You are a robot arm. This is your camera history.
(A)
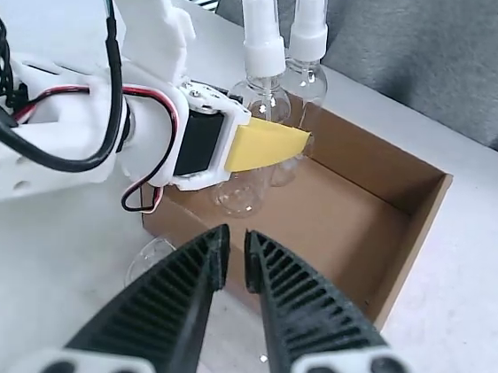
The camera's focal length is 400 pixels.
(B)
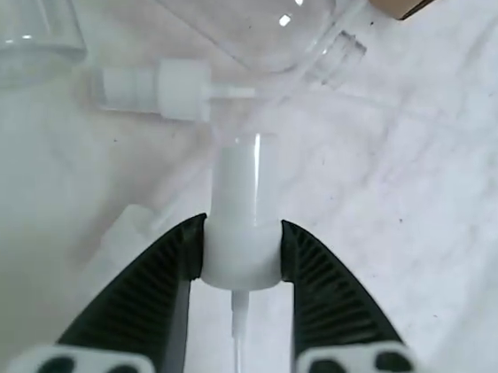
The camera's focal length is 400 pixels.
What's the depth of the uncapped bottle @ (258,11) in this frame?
Measured from the camera, the uncapped bottle @ (258,11) is 16.5 cm away.
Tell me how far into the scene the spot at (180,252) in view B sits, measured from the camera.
The spot at (180,252) in view B has a depth from the camera of 11.9 cm.
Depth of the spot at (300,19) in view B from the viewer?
The depth at the spot at (300,19) in view B is 16.6 cm.
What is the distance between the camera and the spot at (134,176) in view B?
The distance from the camera to the spot at (134,176) in view B is 16.8 cm.
